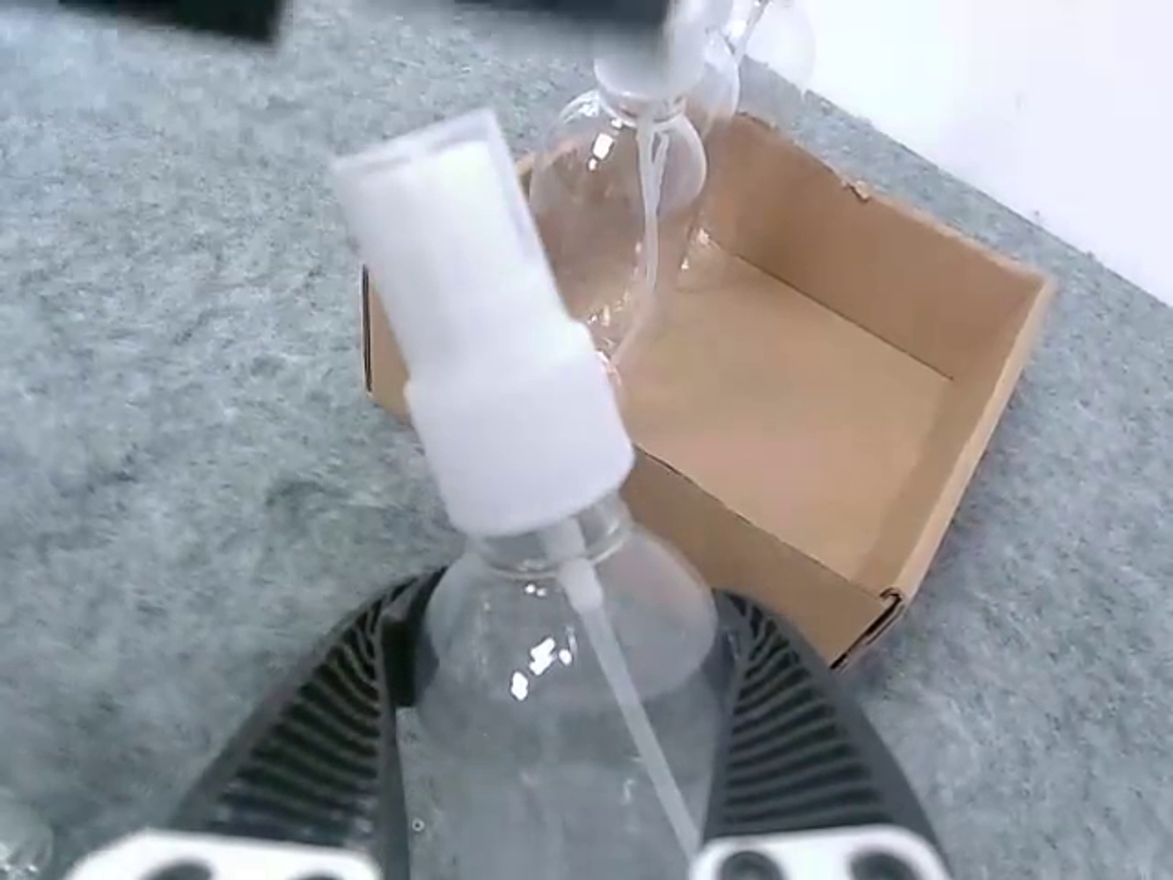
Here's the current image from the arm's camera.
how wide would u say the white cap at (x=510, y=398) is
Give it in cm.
1.8 cm
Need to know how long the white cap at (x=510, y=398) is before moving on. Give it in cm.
4.5 cm
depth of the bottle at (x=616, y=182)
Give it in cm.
20.8 cm
